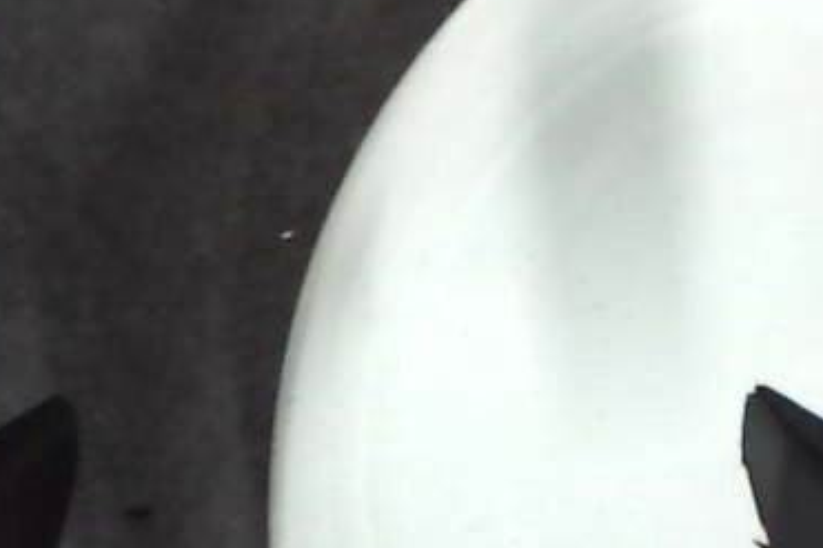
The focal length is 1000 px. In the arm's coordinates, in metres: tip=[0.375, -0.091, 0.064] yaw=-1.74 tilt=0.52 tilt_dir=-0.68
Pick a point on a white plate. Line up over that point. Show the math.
White plate: at (764, 123)
Spot straight below the gripper: (373, 394)
Error right in the picture ≈ 0.075 m
Error up in the picture ≈ 0.044 m
Picture right, in the arm's axes = (cos(yaw), sin(yaw)) = (cos(-1.74), sin(-1.74)) = (-0.168, -0.986)
Picture up, in the arm's axes = (-sin(yaw), cos(yaw)) = (0.986, -0.168)
Move = error right × picture right + error up × picture up = 0.075 × (-0.168, -0.986) + 0.044 × (0.986, -0.168) = (0.031, -0.081) m
New position = tip + move = (0.375, -0.091) + (0.031, -0.081) = (0.406, -0.172) m
Length of the move = √(0.031² + (-0.081)²) = 0.087 m
Lined up already (within 0.02 m)? 0.087 ≥ 0.02, so no
